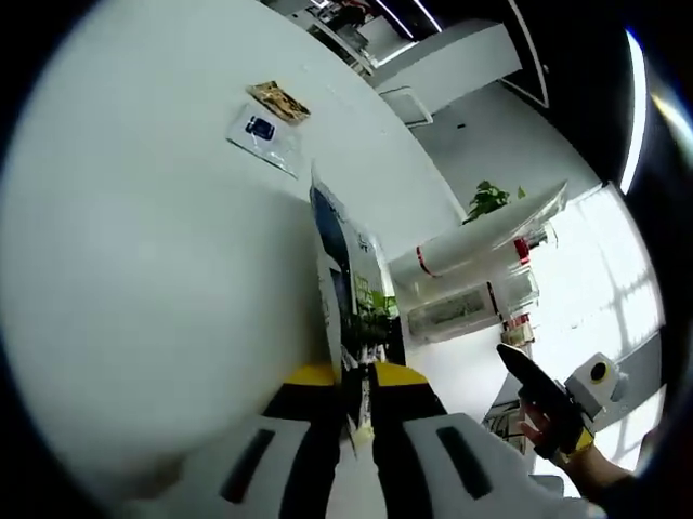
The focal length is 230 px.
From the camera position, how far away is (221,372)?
7.5 cm

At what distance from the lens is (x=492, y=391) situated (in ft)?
1.359

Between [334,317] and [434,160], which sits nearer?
[334,317]

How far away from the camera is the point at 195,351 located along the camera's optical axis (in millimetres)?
71

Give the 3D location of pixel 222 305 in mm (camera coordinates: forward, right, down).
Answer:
(88, -57, 21)

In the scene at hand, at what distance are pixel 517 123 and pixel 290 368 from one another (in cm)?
357.9

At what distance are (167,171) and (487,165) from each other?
307.2 centimetres

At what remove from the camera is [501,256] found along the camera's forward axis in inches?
7.25

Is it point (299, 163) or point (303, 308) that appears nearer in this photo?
point (303, 308)

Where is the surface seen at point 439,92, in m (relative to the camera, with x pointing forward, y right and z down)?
(2.091, 1.077, -2.040)

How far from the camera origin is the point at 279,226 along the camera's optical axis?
133 mm

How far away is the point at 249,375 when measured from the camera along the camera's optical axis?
3.31 inches

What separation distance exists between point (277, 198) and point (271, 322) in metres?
0.080

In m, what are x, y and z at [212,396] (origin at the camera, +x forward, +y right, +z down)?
(0.067, -0.056, 0.055)

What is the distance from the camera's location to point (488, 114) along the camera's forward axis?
2.376 meters

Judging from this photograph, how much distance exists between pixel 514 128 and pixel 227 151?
11.377ft

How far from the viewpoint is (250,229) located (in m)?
0.115

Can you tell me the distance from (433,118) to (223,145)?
3.851 meters

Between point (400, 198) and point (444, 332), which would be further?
point (400, 198)

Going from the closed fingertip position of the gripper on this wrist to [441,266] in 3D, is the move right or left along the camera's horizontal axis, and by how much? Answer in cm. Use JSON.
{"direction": "right", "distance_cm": 8.2}

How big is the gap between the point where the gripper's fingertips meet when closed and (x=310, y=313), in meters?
0.029

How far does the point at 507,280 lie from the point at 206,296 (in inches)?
8.03

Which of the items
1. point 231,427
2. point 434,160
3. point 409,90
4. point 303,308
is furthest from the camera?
point 434,160

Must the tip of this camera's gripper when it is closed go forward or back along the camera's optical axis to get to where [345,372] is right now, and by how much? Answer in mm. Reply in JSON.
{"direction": "back", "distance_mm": 31}

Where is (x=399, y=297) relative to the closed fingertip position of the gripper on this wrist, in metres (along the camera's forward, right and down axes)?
(0.085, 0.048, -0.014)

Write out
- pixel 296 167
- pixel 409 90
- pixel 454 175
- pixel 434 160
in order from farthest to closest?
pixel 434 160, pixel 454 175, pixel 409 90, pixel 296 167

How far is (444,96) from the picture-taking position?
2.143 metres
